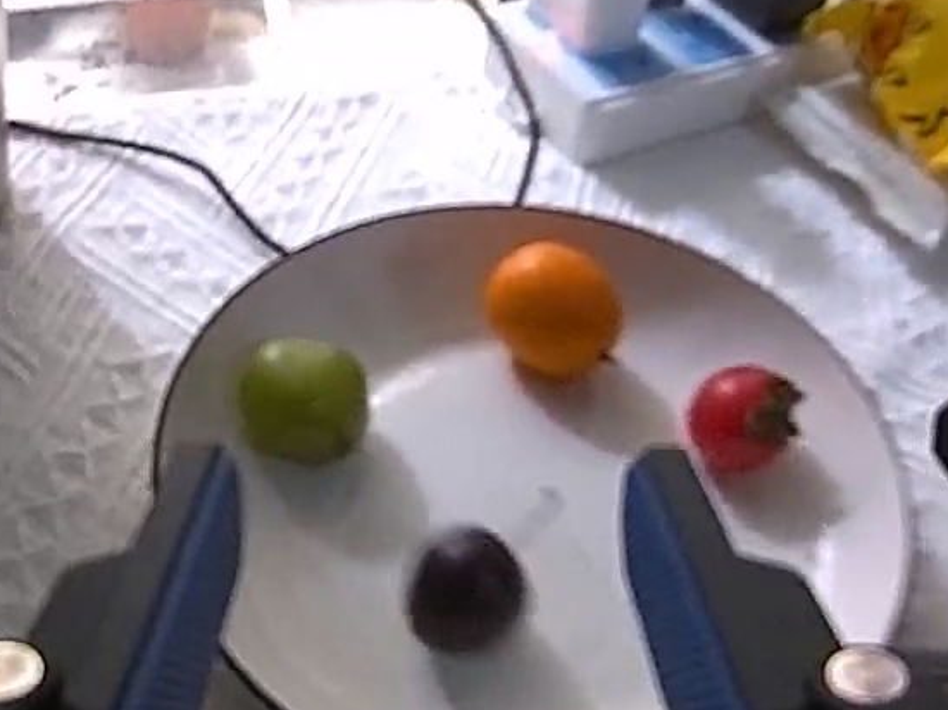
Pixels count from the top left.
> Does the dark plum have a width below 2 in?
yes
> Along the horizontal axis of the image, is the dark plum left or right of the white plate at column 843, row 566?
left
